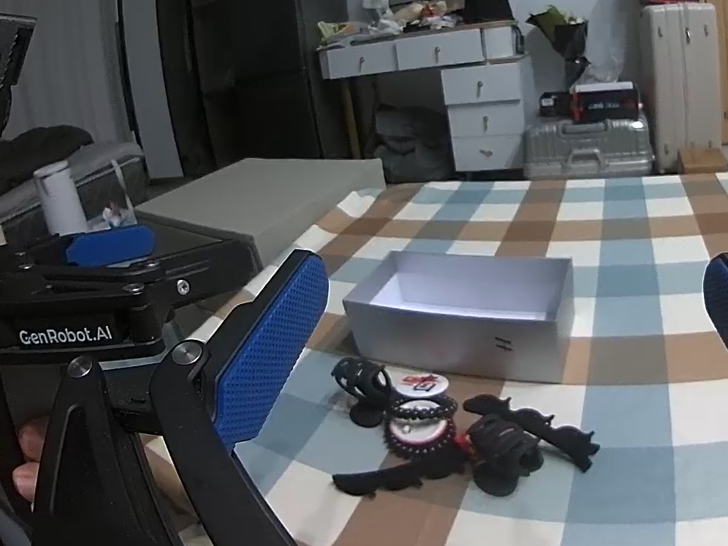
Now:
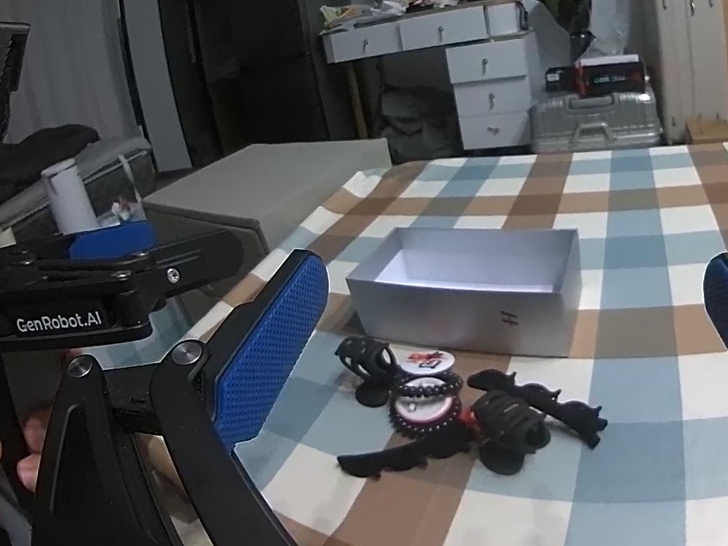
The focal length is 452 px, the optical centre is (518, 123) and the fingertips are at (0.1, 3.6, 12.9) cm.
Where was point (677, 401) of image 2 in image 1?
[667, 427]
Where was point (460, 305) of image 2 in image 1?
[454, 329]
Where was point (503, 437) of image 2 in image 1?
[497, 460]
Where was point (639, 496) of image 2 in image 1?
[631, 518]
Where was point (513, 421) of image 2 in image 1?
[508, 444]
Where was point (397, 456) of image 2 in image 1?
[391, 476]
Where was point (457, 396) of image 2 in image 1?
[451, 419]
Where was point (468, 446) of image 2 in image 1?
[463, 467]
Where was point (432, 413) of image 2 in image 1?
[426, 435]
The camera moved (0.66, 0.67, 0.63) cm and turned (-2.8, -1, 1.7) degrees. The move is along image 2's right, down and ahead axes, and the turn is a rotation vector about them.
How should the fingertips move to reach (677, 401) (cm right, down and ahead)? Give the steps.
Same point in image 1: (667, 427)
Lens distortion: too large to triangulate
Depth ~ 24.5 cm
Right of the camera ~ 10.5 cm
Down from the camera ~ 18.5 cm
From the fingertips = (right, down, depth) - fingertips = (10.5, 18.5, 24.5) - (0.1, 3.6, 12.9) = (10.4, 14.9, 11.6) cm
Would closing now pinch that exact spot? no
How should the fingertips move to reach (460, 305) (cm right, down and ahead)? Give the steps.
Same point in image 1: (454, 329)
Lens distortion: too large to triangulate
Depth ~ 31.5 cm
Right of the camera ~ -4.4 cm
Down from the camera ~ 13.5 cm
From the fingertips = (right, down, depth) - fingertips = (-4.4, 13.5, 31.5) - (0.1, 3.6, 12.9) = (-4.5, 9.9, 18.6) cm
Would closing now pinch that exact spot? no
